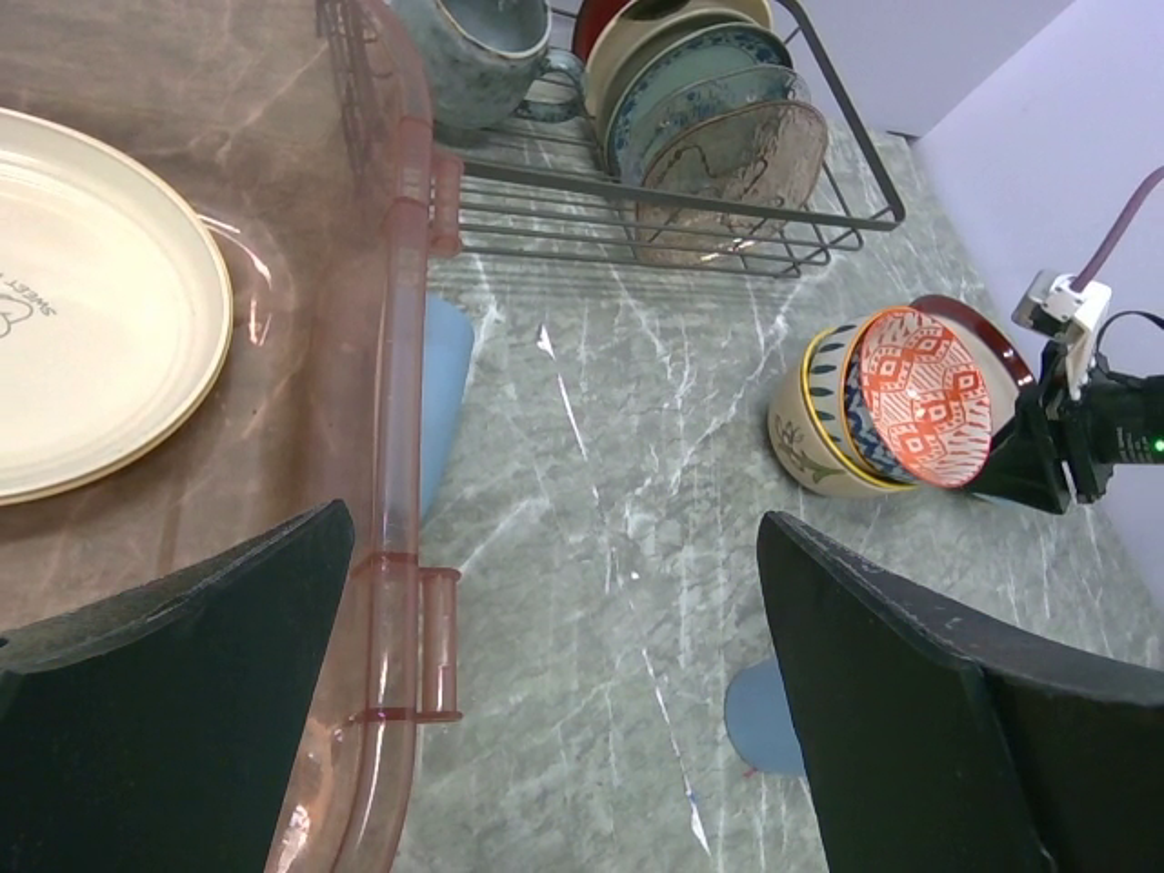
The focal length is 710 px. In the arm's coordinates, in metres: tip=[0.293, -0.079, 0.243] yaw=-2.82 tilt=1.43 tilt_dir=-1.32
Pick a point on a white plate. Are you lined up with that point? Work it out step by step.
White plate: at (115, 282)
Going straight down, the gripper lands at: (441, 618)
Gap right in the image: about -0.145 m
Gap up in the image: about 0.173 m
Image right, in the arm's axes = (cos(yaw), sin(yaw)) = (cos(-2.82), sin(-2.82)) = (-0.949, -0.316)
Image up, in the arm's axes = (-sin(yaw), cos(yaw)) = (0.316, -0.949)
Move = gap right * image right + gap up * image up = -0.145 * (-0.949, -0.316) + 0.173 * (0.316, -0.949) = (0.192, -0.118) m
New position = tip + move = (0.293, -0.079) + (0.192, -0.118) = (0.485, -0.197) m
Length of the move = sqrt(0.192^2 + (-0.118)^2) = 0.225 m
Lined up (within 0.02 m)? 0.225 >= 0.02, so no
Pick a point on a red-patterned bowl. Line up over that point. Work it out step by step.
Red-patterned bowl: at (923, 382)
Going straight down, the gripper lands at: (441, 618)
Gap right in the image: about 0.339 m
Gap up in the image: about 0.230 m
Image right, in the arm's axes = (cos(yaw), sin(yaw)) = (cos(-2.82), sin(-2.82)) = (-0.949, -0.316)
Image up, in the arm's axes = (-sin(yaw), cos(yaw)) = (0.316, -0.949)
Move = gap right * image right + gap up * image up = 0.339 * (-0.949, -0.316) + 0.230 * (0.316, -0.949) = (-0.249, -0.325) m
New position = tip + move = (0.293, -0.079) + (-0.249, -0.325) = (0.044, -0.404) m
Length of the move = sqrt((-0.249)^2 + (-0.325)^2) = 0.409 m
Lined up before moving (within 0.02 m)? 0.409 >= 0.02, so no
